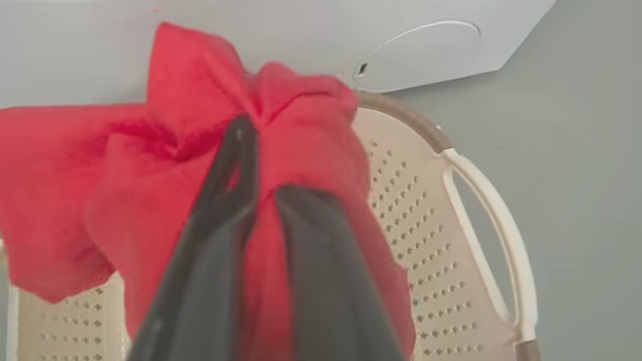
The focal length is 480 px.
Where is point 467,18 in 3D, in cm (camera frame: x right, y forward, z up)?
(11.7, 37.8, 12.9)

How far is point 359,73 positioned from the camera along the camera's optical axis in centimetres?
41.6

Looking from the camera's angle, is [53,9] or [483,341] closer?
[53,9]

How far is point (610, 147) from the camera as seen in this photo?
1.680 ft

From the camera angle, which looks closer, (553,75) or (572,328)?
(572,328)

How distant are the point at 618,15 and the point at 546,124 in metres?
0.20

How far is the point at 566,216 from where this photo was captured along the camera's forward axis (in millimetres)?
483

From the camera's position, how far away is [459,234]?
1.092ft

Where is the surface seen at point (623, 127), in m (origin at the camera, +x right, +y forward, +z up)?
(0.315, 0.522, 0.056)

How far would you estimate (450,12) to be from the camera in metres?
0.36

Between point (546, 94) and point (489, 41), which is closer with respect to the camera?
point (489, 41)

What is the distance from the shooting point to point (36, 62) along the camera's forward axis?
287 mm

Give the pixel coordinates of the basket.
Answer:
(518, 270)

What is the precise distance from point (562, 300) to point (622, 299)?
0.176 feet

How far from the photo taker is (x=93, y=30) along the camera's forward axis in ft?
0.90

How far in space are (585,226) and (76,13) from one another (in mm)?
471

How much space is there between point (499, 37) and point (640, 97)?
0.22 m

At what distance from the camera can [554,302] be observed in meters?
0.46
